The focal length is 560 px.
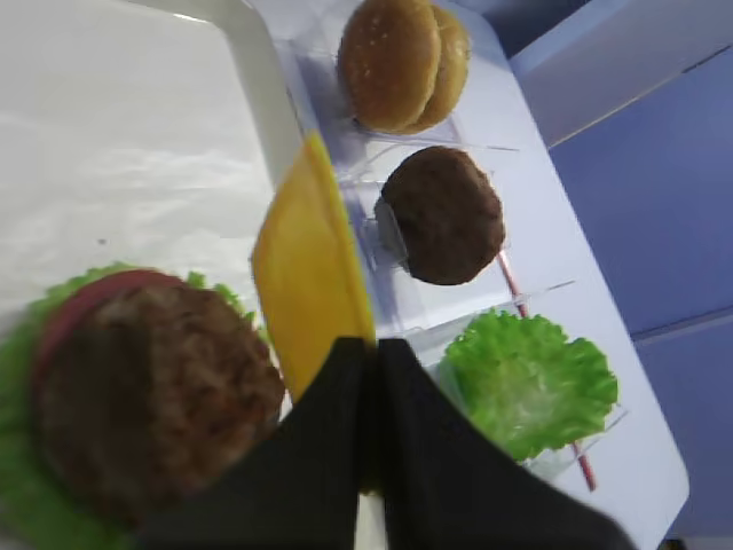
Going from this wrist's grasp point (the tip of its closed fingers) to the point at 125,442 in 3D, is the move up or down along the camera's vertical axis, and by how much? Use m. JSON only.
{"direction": "down", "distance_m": 0.039}

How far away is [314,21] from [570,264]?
358 millimetres

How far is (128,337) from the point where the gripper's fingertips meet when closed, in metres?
0.12

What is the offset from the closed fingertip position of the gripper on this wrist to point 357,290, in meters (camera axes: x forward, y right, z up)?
(0.003, -0.003, 0.019)

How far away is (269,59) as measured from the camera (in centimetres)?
36.4

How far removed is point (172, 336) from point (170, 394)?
2.2cm

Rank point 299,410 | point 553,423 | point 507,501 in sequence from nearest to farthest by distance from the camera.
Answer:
point 507,501
point 299,410
point 553,423

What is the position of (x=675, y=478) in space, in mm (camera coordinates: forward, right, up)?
(569, 309, -231)

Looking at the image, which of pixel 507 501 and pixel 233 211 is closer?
pixel 507 501

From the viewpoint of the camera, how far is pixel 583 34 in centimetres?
67.7

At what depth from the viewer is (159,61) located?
0.33 meters

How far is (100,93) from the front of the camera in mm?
290

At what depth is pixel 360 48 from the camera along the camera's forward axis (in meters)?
0.36

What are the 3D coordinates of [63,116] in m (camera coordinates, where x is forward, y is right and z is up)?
(0.272, -0.146, 0.064)

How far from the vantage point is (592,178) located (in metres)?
1.06

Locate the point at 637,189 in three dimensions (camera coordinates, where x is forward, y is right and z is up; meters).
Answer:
(1.015, 0.484, 0.106)

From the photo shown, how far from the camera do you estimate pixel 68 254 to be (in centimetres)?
24.7

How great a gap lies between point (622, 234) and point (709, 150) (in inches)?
7.95

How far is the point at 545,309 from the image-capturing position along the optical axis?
52.5 centimetres

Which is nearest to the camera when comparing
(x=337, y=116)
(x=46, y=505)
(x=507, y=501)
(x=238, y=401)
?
(x=507, y=501)

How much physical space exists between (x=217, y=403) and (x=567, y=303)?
421mm

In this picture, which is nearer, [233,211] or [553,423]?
[233,211]

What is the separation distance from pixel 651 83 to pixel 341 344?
0.97 meters

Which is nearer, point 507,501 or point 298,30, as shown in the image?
point 507,501

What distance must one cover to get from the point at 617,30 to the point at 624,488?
0.53 m

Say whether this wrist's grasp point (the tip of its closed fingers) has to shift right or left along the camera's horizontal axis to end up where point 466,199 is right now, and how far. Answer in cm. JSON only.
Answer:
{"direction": "right", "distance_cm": 5.9}

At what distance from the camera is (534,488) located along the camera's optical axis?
0.06m
